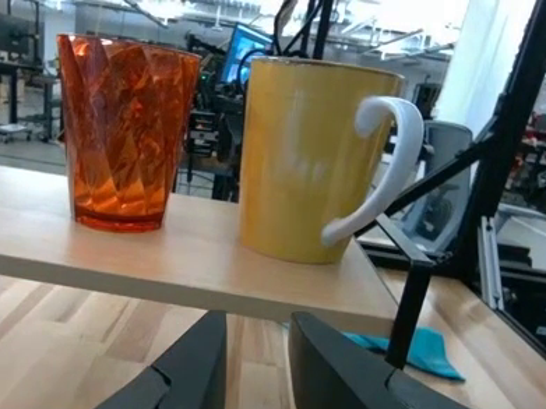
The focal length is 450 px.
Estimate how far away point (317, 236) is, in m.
0.282
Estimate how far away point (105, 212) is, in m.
0.295
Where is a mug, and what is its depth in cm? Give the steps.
Location: (321, 106)
Endpoints: (322, 262), (339, 65)
Size in the image = sqrt((339 - 322)^2 + (262 - 65)^2) = 198 px
Real size ≈ 11.9 cm
Distance from the camera = focal length * real size / size in the image = 450 * 11.9 / 198 = 27.0 cm
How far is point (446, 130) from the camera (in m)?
2.117
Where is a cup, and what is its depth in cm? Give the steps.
Location: (129, 78)
Endpoints: (105, 229), (129, 41)
Size in the image = sqrt((129 - 105)^2 + (229 - 41)^2) = 190 px
Real size ≈ 11.6 cm
Distance from the camera = focal length * real size / size in the image = 450 * 11.6 / 190 = 27.5 cm
